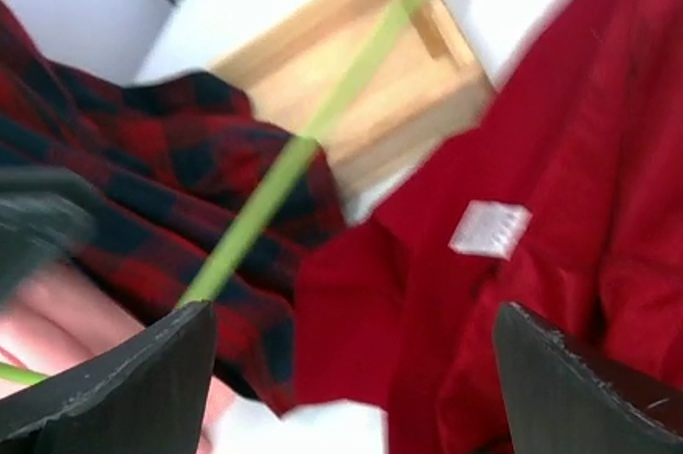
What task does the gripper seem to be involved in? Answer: Handling or sorting fabric items
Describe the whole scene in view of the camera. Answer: Two dark gripper fingers reach in from the bottom corners over a white surface with pieces of cloth on it. There is plain red fabric with a small white patch on the right and red and dark checked fabric on the left, with a light wooden tray behind them. A blurry green strip runs diagonally across the view, and some pink material shows at the lower left.
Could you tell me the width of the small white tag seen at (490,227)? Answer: 3.2 cm
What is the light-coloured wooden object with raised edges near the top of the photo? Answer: A wooden tray or box
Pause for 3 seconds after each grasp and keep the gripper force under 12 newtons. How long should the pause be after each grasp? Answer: 3 seconds
